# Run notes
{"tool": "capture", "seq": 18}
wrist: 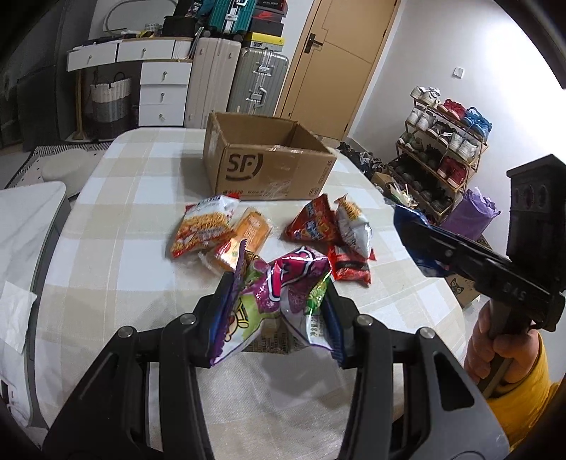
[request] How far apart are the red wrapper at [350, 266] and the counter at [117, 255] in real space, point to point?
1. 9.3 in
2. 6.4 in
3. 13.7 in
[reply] 3
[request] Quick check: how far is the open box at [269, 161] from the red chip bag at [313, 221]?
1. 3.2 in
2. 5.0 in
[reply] 2
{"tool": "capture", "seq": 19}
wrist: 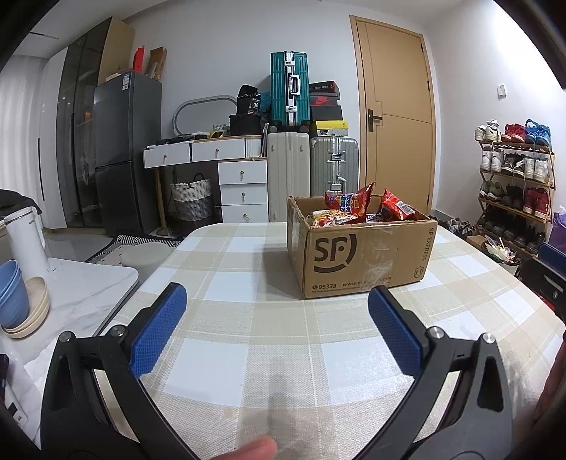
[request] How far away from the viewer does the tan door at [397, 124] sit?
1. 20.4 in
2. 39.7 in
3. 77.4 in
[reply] 3
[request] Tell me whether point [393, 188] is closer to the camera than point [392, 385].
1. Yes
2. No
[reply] 2
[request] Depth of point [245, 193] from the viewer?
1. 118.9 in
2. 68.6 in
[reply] 2
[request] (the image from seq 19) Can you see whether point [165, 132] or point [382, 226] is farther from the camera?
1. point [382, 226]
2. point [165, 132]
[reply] 2
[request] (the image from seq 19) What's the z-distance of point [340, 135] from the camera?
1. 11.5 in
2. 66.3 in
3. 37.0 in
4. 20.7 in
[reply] 2
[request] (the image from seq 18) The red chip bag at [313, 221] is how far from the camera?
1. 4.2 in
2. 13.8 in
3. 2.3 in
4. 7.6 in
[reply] 2
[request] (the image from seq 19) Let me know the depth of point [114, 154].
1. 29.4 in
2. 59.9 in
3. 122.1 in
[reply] 2
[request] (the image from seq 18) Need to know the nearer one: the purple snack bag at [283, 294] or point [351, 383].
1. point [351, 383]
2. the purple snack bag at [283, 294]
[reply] 2
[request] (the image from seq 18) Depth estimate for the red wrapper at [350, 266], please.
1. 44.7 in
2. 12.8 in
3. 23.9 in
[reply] 2
